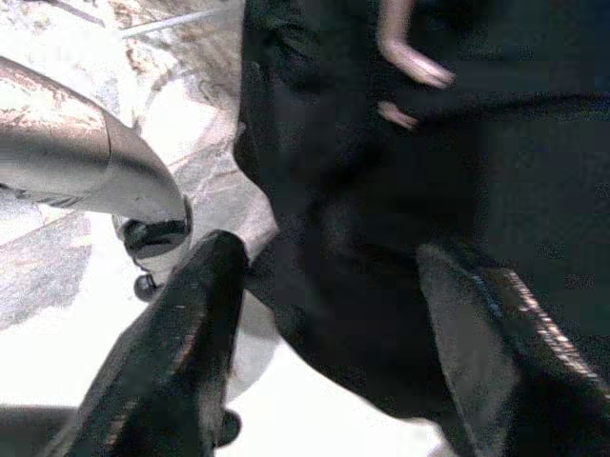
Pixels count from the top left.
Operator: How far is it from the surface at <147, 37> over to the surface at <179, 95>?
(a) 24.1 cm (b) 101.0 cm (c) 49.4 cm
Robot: (a)
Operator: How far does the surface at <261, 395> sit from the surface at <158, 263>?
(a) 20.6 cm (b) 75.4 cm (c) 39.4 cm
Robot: (c)
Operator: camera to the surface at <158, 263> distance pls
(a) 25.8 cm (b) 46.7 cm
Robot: (b)
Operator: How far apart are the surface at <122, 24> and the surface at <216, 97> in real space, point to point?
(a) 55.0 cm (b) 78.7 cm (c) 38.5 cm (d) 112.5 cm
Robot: (c)
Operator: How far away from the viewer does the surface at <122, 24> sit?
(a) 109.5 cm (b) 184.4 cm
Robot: (a)
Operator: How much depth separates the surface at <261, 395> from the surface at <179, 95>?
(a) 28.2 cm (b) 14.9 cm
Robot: (a)
